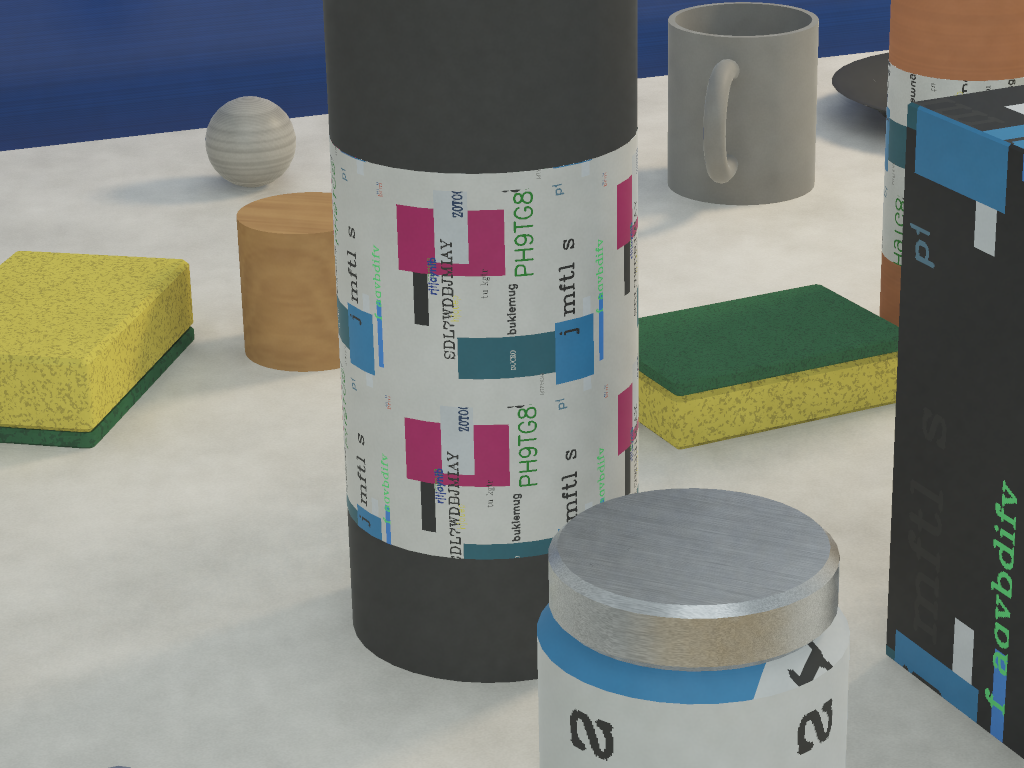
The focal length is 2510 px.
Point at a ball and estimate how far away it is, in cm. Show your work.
Location: (250, 141)
Edges: (205, 141), (295, 141)
Size in the image = 295 - 205 = 90 px
True size ≈ 4.2 cm
Distance = focal length × true size / size in the image = 2510 × 4.2 / 90 = 117.1 cm
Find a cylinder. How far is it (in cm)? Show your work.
Location: (289, 282)
Edges: (283, 194), (292, 370)
Size in the image = √((292 - 283)² + (370 - 194)²) = 176 px
True size ≈ 7.2 cm
Distance = focal length × true size / size in the image = 2510 × 7.2 / 176 = 102.7 cm
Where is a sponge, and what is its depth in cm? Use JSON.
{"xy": [85, 341], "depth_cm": 90.7}
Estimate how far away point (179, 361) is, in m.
0.982
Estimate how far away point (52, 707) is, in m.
0.726
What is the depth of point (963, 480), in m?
0.689
